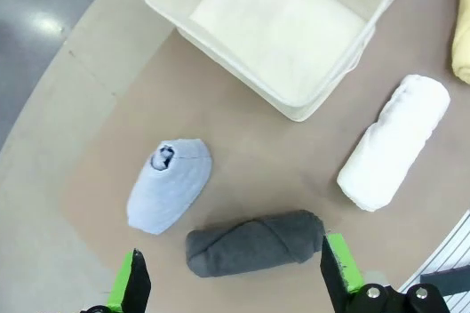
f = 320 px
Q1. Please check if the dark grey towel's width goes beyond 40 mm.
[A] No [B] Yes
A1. B

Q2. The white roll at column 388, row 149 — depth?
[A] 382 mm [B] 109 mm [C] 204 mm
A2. A

